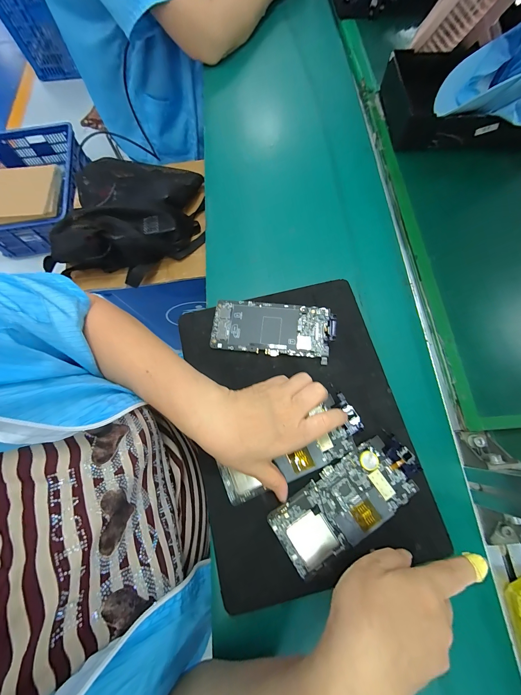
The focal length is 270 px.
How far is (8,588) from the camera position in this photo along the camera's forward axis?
0.151 m

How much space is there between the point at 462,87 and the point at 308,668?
0.739 m

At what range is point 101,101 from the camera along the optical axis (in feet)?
2.449

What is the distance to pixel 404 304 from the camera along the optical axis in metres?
0.645

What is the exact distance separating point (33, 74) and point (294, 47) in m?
2.147

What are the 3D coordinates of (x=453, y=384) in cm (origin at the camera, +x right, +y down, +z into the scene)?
(23.7, 4.5, 33.4)

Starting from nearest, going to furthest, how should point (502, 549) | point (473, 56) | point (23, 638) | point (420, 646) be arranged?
1. point (23, 638)
2. point (420, 646)
3. point (502, 549)
4. point (473, 56)

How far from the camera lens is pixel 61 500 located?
193 millimetres

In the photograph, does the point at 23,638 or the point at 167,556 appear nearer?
the point at 23,638

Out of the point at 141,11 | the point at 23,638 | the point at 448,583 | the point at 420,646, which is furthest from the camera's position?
the point at 141,11

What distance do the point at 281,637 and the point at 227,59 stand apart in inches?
37.33

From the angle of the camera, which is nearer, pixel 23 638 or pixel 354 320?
pixel 23 638

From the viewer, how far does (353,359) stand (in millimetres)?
356

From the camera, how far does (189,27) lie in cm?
55.4

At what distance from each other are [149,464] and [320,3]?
939 mm

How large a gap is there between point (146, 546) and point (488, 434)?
38.3cm

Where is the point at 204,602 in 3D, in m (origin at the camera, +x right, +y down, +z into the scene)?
(-0.060, 0.275, 0.294)

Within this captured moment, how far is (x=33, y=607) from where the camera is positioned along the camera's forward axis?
0.155 metres

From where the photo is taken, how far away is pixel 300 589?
0.937 feet

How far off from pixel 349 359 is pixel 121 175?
648mm

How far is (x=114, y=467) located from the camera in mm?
230

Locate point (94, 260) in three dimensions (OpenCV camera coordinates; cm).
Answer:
(-33.6, -17.6, 55.2)
